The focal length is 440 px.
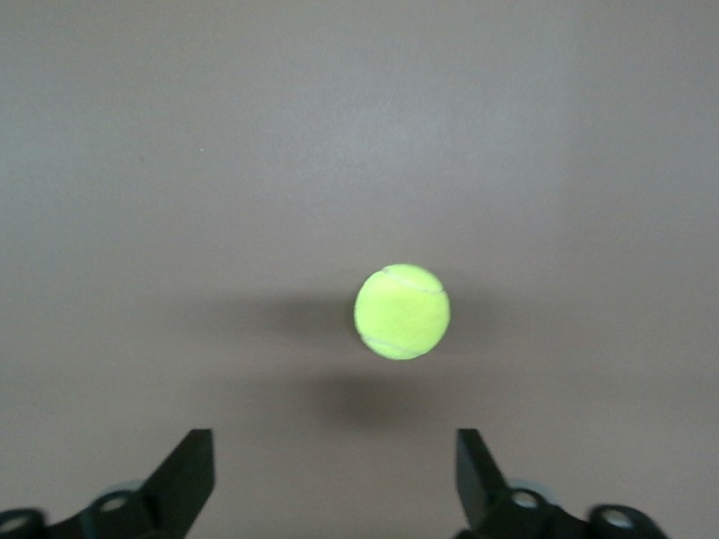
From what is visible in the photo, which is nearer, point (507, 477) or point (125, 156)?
point (125, 156)

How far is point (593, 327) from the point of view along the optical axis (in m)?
0.331

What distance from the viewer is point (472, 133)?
0.315 m

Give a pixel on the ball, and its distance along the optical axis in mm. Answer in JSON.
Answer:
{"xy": [402, 312], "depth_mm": 284}

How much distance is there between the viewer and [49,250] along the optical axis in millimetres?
331

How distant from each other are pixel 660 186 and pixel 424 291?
196mm

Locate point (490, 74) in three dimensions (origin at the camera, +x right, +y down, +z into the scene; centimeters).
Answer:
(9.1, -14.3, 30.9)

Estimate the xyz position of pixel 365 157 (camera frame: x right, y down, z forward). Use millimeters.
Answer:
(2, -86, 319)

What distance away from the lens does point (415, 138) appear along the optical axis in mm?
317

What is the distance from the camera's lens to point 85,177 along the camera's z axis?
324mm

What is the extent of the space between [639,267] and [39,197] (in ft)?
1.494

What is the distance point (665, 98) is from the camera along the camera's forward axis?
0.309 m

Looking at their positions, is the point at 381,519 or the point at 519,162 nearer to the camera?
the point at 519,162

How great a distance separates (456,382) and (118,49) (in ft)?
1.154

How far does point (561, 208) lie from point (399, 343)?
0.158 meters

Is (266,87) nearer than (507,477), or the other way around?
(266,87)

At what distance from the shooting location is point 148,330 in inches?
13.27

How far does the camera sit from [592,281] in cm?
32.7
